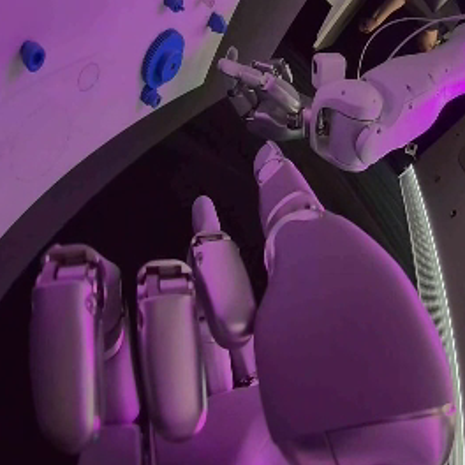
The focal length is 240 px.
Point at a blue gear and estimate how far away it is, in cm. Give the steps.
Location: (162, 60)
Opposite edges: (149, 86), (176, 33)
Span in the image = sqrt((176 - 149)**2 + (86 - 33)**2) = 59 px
Real span ~ 5.9 cm
Depth = focal length * real span / span in the image = 240 * 5.9 / 59 = 24.0 cm
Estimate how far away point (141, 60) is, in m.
0.211
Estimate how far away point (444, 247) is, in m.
1.761
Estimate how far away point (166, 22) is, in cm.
20.1
